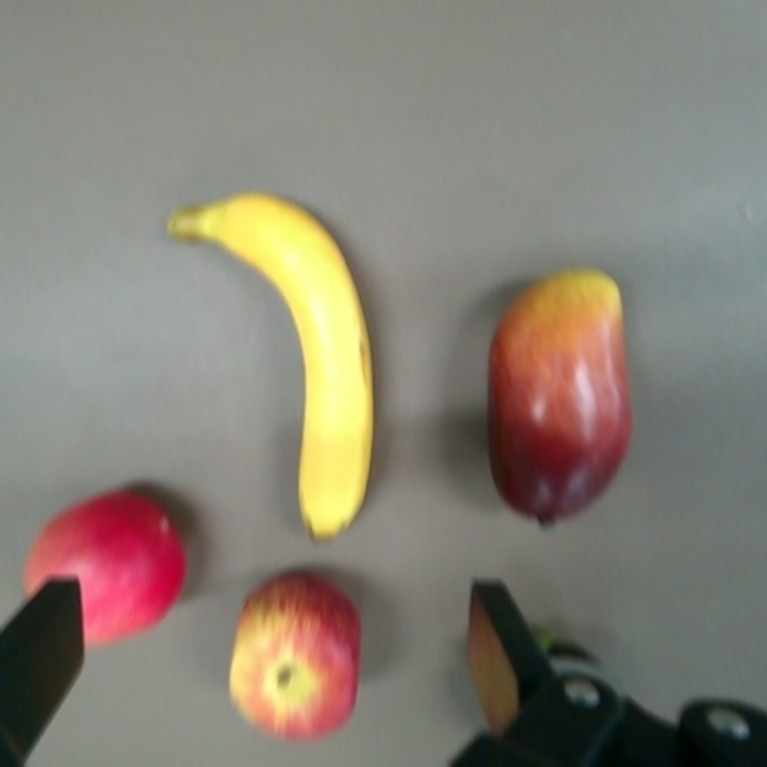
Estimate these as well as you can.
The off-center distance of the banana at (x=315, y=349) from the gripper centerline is 0.9 centimeters right.
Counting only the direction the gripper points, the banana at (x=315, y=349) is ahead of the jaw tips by 16.5 centimeters.
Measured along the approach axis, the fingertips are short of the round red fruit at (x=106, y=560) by 14.8 centimeters.
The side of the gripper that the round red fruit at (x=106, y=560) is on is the left.
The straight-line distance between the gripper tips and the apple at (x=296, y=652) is 16.6 centimeters.
